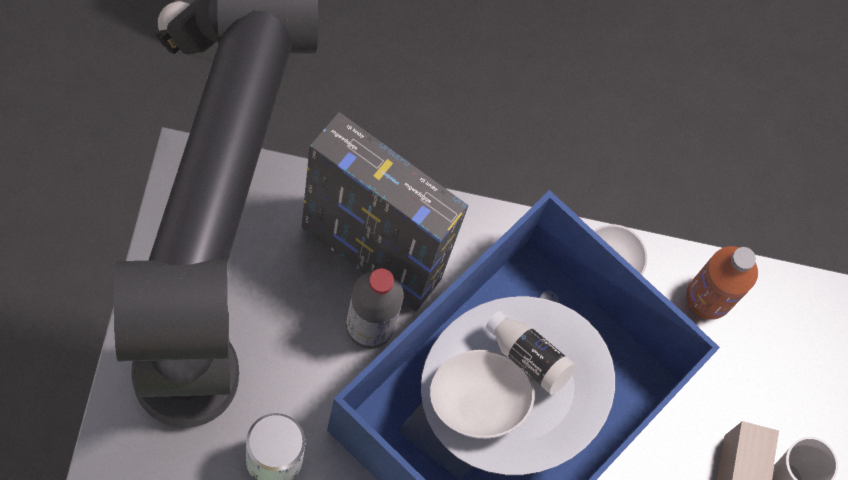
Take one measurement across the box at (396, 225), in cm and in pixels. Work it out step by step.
Real span: about 23.2 cm
Edge pixels: (308, 161), (447, 262)
Span in pixels = sqrt((447 - 308)^2 + (262 - 161)^2) = 172 px
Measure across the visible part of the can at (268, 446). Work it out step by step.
Real span: about 7.2 cm
Edge pixels: (246, 446), (304, 446)
Span in pixels = 304 - 246 = 58 px
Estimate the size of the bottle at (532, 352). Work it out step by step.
Real span: about 12.7 cm
Edge pixels: (491, 317), (566, 382)
Span in pixels = sqrt((566 - 491)^2 + (382 - 317)^2) = 99 px
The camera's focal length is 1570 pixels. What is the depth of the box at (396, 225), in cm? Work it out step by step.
Distance = focal length * real span / span in pixels = 1570 * 23.2 / 172 = 211.8 cm
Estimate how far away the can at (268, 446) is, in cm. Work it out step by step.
Distance = focal length * real span / span in pixels = 1570 * 7.2 / 58 = 194.9 cm
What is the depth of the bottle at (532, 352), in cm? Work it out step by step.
Distance = focal length * real span / span in pixels = 1570 * 12.7 / 99 = 201.4 cm
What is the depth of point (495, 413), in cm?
201.1
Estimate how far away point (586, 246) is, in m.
2.078
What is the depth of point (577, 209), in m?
3.194
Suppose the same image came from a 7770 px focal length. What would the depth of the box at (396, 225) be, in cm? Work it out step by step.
Distance = focal length * real span / span in pixels = 7770 * 23.2 / 172 = 1048.0 cm
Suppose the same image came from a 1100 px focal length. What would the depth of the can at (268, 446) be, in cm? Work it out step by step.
Distance = focal length * real span / span in pixels = 1100 * 7.2 / 58 = 136.6 cm
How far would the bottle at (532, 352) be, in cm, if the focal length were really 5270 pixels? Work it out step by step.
Distance = focal length * real span / span in pixels = 5270 * 12.7 / 99 = 676.1 cm
